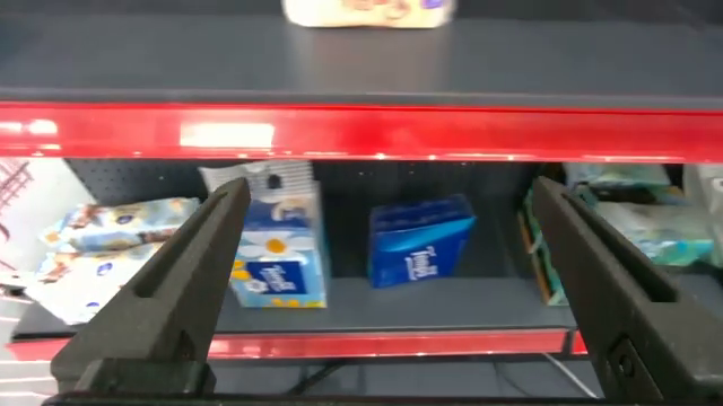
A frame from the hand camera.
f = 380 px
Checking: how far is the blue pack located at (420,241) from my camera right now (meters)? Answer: 0.542 meters
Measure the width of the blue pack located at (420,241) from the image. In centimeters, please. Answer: 14.8 centimeters
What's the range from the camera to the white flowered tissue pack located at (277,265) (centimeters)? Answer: 50.5 centimeters
